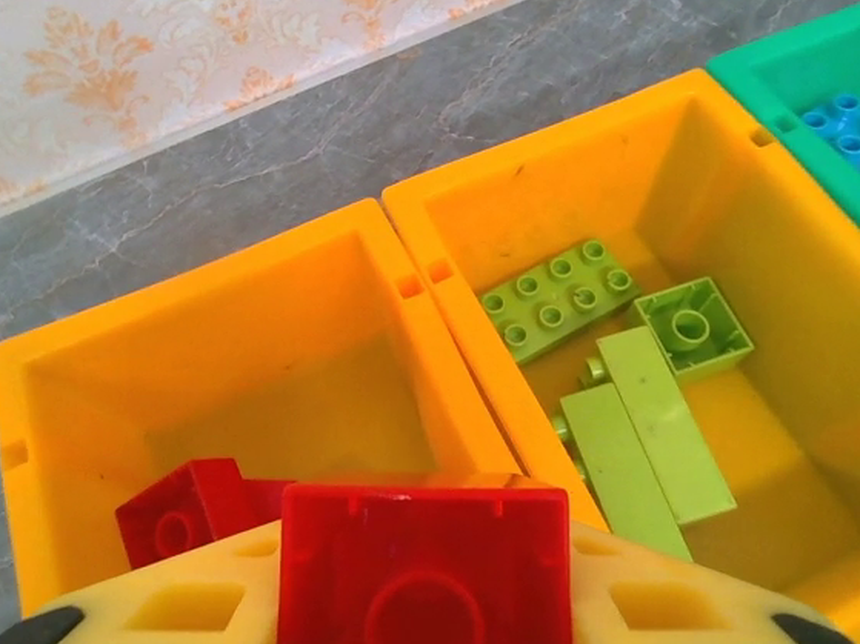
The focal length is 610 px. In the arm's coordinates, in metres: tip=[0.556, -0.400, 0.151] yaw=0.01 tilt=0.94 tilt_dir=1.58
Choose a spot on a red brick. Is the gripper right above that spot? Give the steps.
Red brick: pixel (425, 584)
Spot straight below the gripper: (423, 546)
Gap right in the image ~ 0.000 m
Gap up in the image ~ -0.009 m
Image right, in the arm's axes = (cos(yaw), sin(yaw)) = (cos(0.01), sin(0.01)) = (1.000, 0.010)
Image up, in the arm's axes = (-sin(yaw), cos(yaw)) = (-0.010, 1.000)
Move = gap right * image right + gap up * image up = 0.000 * (1.000, 0.010) + (-0.009) * (-0.010, 1.000) = (0.000, -0.009) m
New position = tip + move = (0.556, -0.400) + (0.000, -0.009) = (0.556, -0.409) m
Distance to move = sqrt(0.000**2 + (-0.009)**2) = 0.009 m
Lined up (within 0.02 m)? 0.009 < 0.02, so yes
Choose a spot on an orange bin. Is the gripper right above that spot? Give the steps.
Orange bin: pixel (239, 322)
Spot straight below the gripper: (423, 546)
Gap right in the image ~ -0.057 m
Gap up in the image ~ 0.075 m
Image right, in the arm's axes = (cos(yaw), sin(yaw)) = (cos(0.01), sin(0.01)) = (1.000, 0.010)
Image up, in the arm's axes = (-sin(yaw), cos(yaw)) = (-0.010, 1.000)
Move = gap right * image right + gap up * image up = -0.057 * (1.000, 0.010) + 0.075 * (-0.010, 1.000) = (-0.058, 0.074) m
New position = tip + move = (0.556, -0.400) + (-0.058, 0.074) = (0.498, -0.326) m
Distance to move = sqrt((-0.058)**2 + 0.074**2) = 0.094 m
Lined up (within 0.02 m)? 0.094 >= 0.02, so no
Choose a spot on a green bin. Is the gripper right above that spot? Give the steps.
Green bin: pixel (810, 76)
Spot straight below the gripper: (423, 546)
Gap right in the image ~ 0.142 m
Gap up in the image ~ 0.169 m
Image right, in the arm's axes = (cos(yaw), sin(yaw)) = (cos(0.01), sin(0.01)) = (1.000, 0.010)
Image up, in the arm's axes = (-sin(yaw), cos(yaw)) = (-0.010, 1.000)
Move = gap right * image right + gap up * image up = 0.142 * (1.000, 0.010) + 0.169 * (-0.010, 1.000) = (0.140, 0.170) m
New position = tip + move = (0.556, -0.400) + (0.140, 0.170) = (0.696, -0.230) m
Distance to move = sqrt(0.140**2 + 0.170**2) = 0.220 m
Lined up (within 0.02 m)? 0.220 >= 0.02, so no
